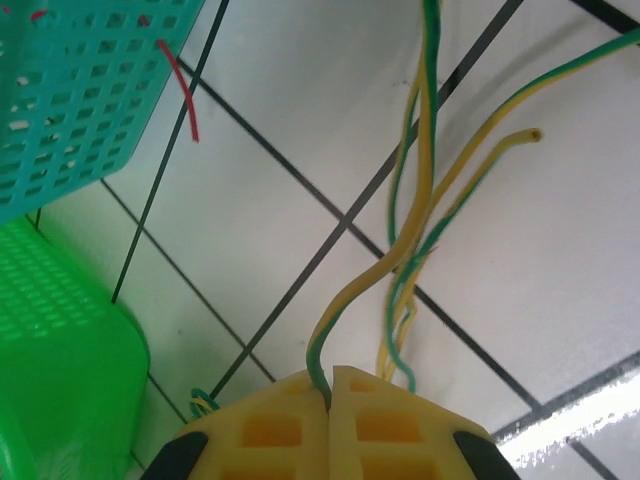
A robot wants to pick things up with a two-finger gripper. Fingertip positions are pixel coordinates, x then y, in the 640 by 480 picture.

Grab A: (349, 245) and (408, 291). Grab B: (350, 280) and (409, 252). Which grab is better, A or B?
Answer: A

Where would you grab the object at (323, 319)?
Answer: [[348, 248], [397, 301]]

